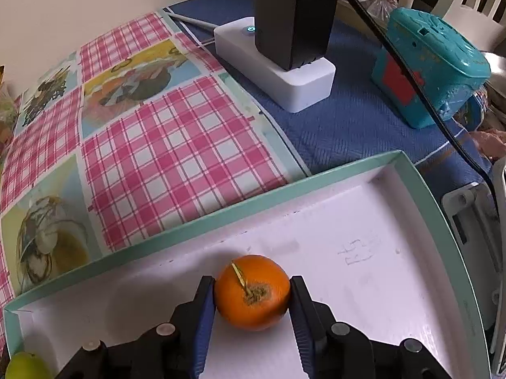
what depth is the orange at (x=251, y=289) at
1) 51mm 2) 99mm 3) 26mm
2)

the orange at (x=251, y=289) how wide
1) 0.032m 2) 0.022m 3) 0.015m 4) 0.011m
1)

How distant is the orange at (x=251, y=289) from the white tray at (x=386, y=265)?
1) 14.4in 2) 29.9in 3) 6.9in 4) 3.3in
4)

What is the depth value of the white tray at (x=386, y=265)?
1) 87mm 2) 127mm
2)

